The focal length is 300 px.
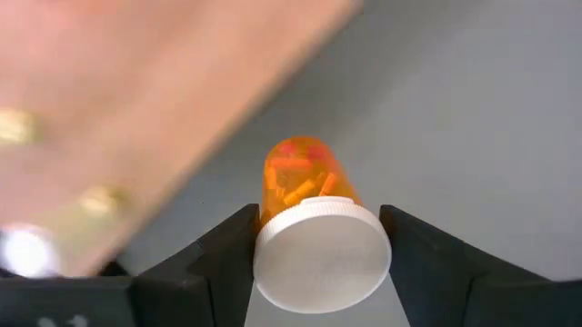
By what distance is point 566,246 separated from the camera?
238 mm

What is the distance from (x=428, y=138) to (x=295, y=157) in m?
0.13

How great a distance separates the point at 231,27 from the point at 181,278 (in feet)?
0.46

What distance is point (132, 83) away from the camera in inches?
6.70

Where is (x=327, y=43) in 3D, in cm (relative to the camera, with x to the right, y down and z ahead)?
(2.3, -8.4, 19.9)

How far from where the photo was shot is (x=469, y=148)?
0.22 meters

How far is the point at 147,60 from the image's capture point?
6.53 inches

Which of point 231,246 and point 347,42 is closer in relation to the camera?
point 231,246

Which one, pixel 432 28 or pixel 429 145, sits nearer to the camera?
pixel 432 28

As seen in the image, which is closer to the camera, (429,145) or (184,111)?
(184,111)

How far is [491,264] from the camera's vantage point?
6.3cm

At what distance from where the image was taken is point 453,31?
0.635ft

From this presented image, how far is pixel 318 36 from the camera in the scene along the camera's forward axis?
0.16 m

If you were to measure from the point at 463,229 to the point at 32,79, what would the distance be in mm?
316

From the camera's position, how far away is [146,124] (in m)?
0.18

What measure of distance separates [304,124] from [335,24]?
76 mm

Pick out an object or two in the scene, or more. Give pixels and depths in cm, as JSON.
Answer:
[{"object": "orange medicine bottle", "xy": [300, 177], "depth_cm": 11.7}]

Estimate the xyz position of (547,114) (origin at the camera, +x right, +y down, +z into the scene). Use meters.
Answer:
(0.181, -0.037, 0.207)
